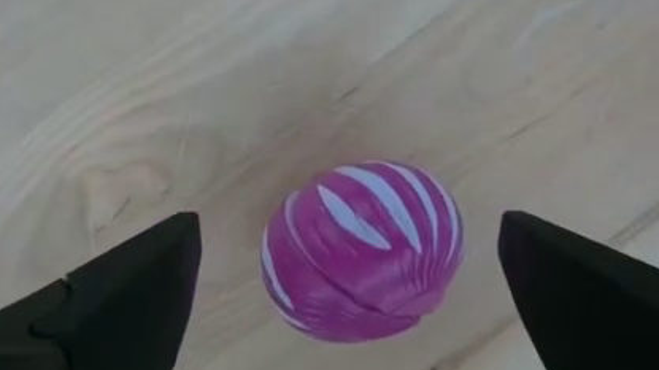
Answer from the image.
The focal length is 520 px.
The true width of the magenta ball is 5.0 cm.
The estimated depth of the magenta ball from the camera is 11.9 cm.
